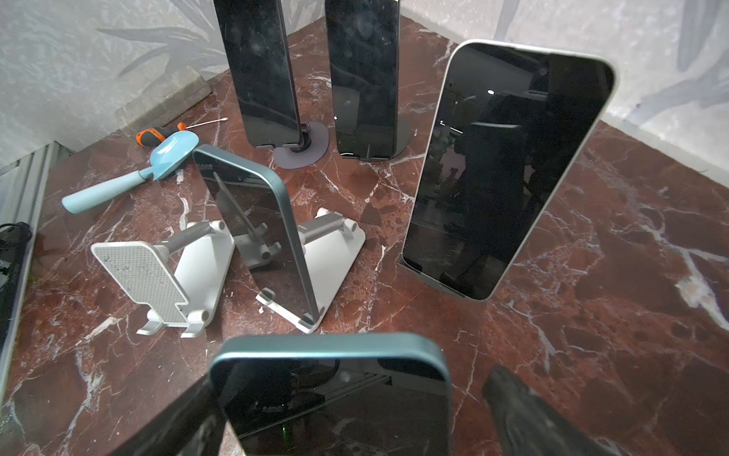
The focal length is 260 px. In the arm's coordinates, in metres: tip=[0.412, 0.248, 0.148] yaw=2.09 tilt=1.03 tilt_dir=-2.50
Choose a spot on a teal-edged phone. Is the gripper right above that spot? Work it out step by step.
Teal-edged phone: at (327, 393)
Spot straight below the gripper: (352, 376)
Gap right in the image ≈ -0.002 m
Gap up in the image ≈ -0.004 m
Image right, in the arm's axes = (cos(yaw), sin(yaw)) = (cos(2.09), sin(2.09)) = (-0.496, 0.868)
Image up, in the arm's axes = (-sin(yaw), cos(yaw)) = (-0.868, -0.496)
Move = gap right * image right + gap up * image up = -0.002 * (-0.496, 0.868) + (-0.004) * (-0.868, -0.496) = (0.004, 0.000) m
Goal = tip + move = (0.412, 0.248) + (0.004, 0.000) = (0.416, 0.248) m
Length of the move = sqrt(0.004^2 + 0.000^2) = 0.004 m
Lined up (within 0.02 m)? 0.004 < 0.02, so yes
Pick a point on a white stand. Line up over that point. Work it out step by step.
White stand: at (330, 252)
Spot straight below the gripper: (352, 376)
Gap right in the image ≈ -0.049 m
Gap up in the image ≈ 0.117 m
Image right, in the arm's axes = (cos(yaw), sin(yaw)) = (cos(2.09), sin(2.09)) = (-0.496, 0.868)
Image up, in the arm's axes = (-sin(yaw), cos(yaw)) = (-0.868, -0.496)
Move = gap right * image right + gap up * image up = -0.049 * (-0.496, 0.868) + 0.117 * (-0.868, -0.496) = (-0.077, -0.101) m
Goal = tip + move = (0.412, 0.248) + (-0.077, -0.101) = (0.335, 0.147) m
Length of the move = sqrt((-0.077)^2 + (-0.101)^2) = 0.127 m
Lined up already (within 0.02 m)? 0.127 >= 0.02, so no
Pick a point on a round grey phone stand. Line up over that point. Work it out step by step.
Round grey phone stand: at (292, 159)
Spot straight below the gripper: (352, 376)
Gap right in the image ≈ -0.111 m
Gap up in the image ≈ 0.261 m
Image right, in the arm's axes = (cos(yaw), sin(yaw)) = (cos(2.09), sin(2.09)) = (-0.496, 0.868)
Image up, in the arm's axes = (-sin(yaw), cos(yaw)) = (-0.868, -0.496)
Move = gap right * image right + gap up * image up = -0.111 * (-0.496, 0.868) + 0.261 * (-0.868, -0.496) = (-0.171, -0.226) m
Goal = tip + move = (0.412, 0.248) + (-0.171, -0.226) = (0.241, 0.022) m
Length of the move = sqrt((-0.171)^2 + (-0.226)^2) = 0.283 m
Lined up already (within 0.02 m)? 0.283 >= 0.02, so no
